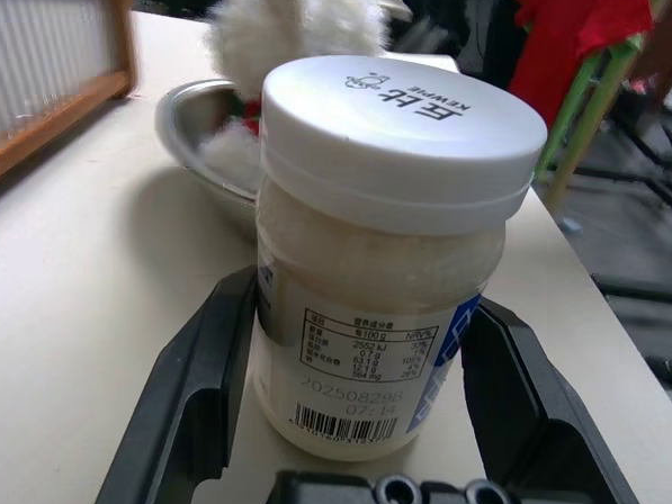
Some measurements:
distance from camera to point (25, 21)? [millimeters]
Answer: Approximately 225 mm.
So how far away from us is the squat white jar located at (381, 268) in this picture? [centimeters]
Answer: About 7.5 cm.
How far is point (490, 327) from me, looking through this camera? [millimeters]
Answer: 92 mm or so.
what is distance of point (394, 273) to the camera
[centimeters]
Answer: Point (394, 273) sits about 7.5 cm away.
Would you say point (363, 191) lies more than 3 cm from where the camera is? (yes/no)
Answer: Yes
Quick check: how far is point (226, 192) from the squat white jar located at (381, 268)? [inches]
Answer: My estimate is 4.5 in.
